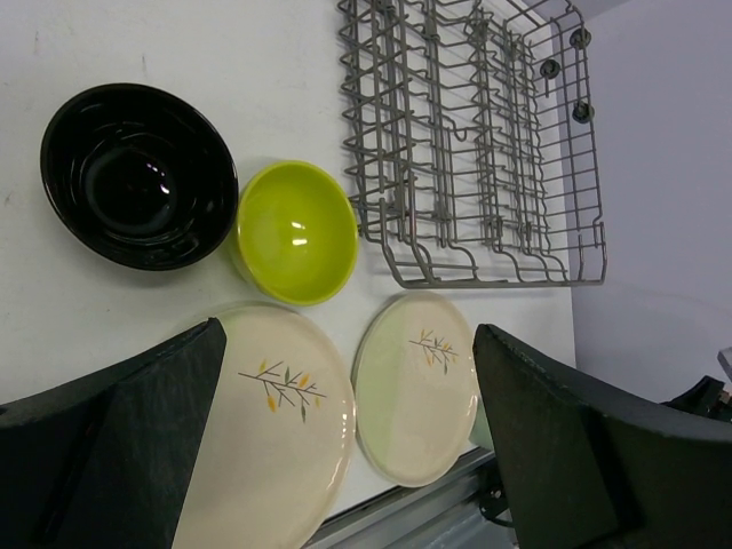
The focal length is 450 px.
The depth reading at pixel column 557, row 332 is 77 cm.
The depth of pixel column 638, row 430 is 6 cm.
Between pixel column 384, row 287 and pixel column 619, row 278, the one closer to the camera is pixel column 384, row 287.
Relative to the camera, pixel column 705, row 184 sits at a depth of 71 cm.
